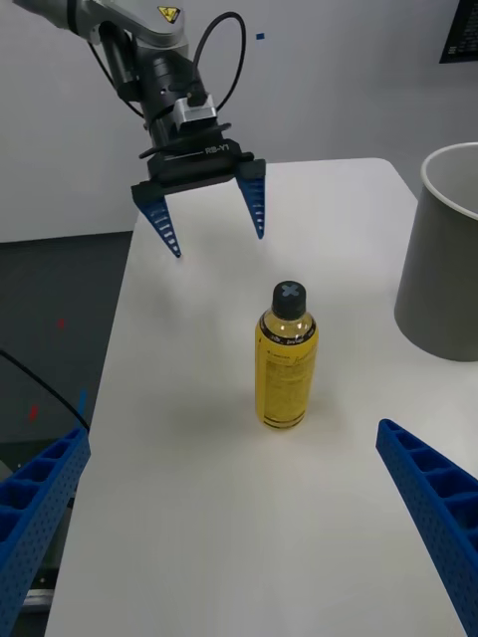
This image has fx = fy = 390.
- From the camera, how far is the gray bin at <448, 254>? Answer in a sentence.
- Its depth is about 438 millimetres.
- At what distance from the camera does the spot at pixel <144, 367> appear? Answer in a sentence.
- The depth is 508 millimetres.
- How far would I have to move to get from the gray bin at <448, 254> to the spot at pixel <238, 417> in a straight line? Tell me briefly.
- Roughly 305 millimetres in a straight line.
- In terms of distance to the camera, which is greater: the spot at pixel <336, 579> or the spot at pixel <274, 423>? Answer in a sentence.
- The spot at pixel <274, 423>, it's more distant.
